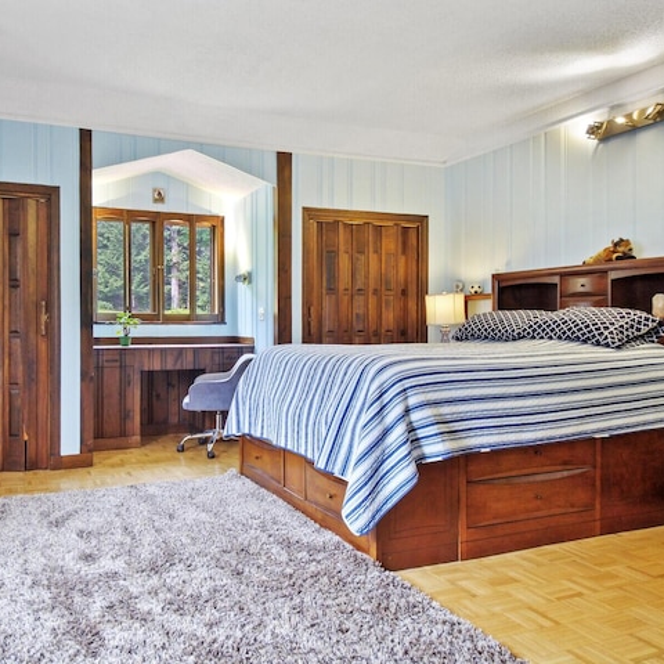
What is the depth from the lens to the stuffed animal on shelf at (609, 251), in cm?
399.8
